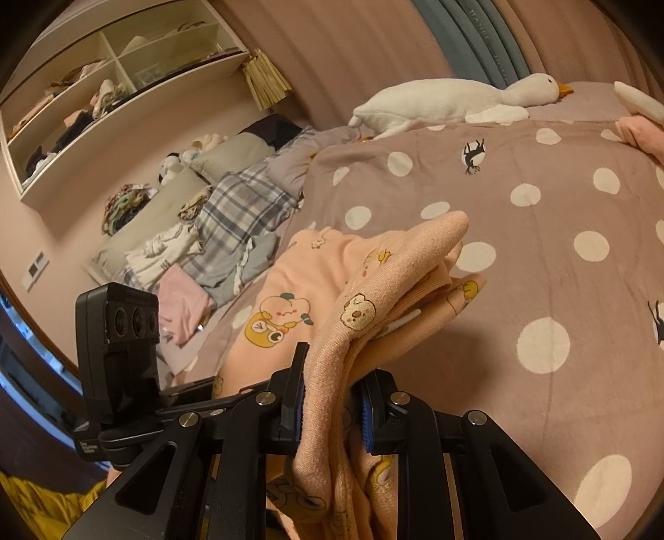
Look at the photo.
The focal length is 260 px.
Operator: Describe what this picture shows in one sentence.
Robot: A black gripper holds up a peach cloth with cartoon prints in a bedroom, with a polka-dot bed behind it and piles of clothes and cushions to the left.
Operator: Farther one, the surface at (459, 421) or the surface at (169, 118)?
Robot: The surface at (169, 118).
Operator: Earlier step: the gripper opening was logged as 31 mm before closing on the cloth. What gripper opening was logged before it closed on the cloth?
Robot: 31 mm
Operator: What depth does the camera see the garment @ (374, 299) at?
Robot: 8.1 centimeters.
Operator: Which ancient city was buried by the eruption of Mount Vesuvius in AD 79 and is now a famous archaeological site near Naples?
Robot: Pompeii was buried by the eruption of Mount Vesuvius in AD 79.
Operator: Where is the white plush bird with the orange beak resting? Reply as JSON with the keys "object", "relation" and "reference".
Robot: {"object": "white plush bird", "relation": "on", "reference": "bed"}
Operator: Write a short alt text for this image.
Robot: Gripper lifting a peach cartoon-print cloth in front of a bed.
